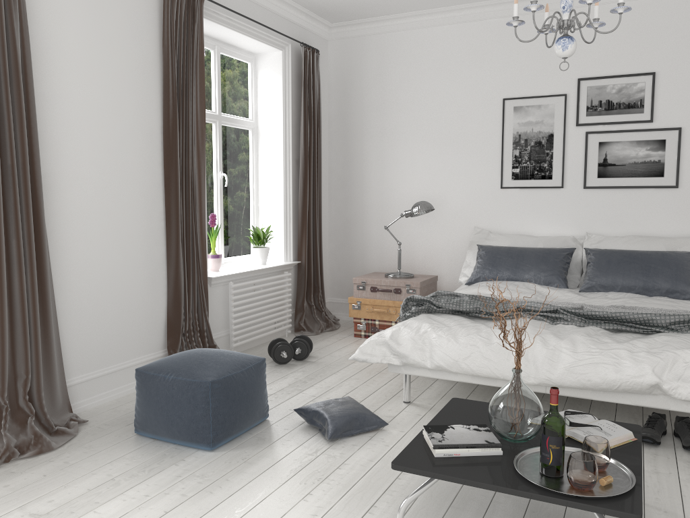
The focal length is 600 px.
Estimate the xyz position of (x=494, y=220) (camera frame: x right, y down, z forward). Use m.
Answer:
(1.39, -0.36, 5.56)

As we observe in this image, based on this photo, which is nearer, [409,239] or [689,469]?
[689,469]

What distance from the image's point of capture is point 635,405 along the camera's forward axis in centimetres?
307

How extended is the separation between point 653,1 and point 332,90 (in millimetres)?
2970

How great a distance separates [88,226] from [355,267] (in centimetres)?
314

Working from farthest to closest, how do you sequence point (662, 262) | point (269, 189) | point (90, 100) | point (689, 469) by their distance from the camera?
1. point (269, 189)
2. point (662, 262)
3. point (90, 100)
4. point (689, 469)

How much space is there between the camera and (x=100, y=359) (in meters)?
3.70

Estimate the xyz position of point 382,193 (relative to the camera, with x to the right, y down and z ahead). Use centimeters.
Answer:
(38, -66, 603)

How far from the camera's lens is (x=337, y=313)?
250 inches

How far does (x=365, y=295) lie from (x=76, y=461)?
3.01 m

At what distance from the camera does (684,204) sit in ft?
16.0

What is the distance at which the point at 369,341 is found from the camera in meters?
3.61

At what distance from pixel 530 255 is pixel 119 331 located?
3202 millimetres

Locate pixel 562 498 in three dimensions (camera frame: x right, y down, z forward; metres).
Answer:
(0.69, 0.76, 1.89)

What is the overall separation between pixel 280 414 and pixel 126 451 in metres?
0.89

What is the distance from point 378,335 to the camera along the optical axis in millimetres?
3643

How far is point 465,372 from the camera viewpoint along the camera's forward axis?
11.1 ft

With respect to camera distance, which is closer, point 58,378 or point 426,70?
point 58,378

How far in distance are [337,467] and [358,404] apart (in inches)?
21.8

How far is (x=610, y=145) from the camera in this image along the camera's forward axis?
5.07 m

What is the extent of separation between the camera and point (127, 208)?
3.83m

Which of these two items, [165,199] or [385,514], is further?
[165,199]

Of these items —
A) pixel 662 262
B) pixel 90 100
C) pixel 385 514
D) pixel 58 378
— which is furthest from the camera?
pixel 662 262
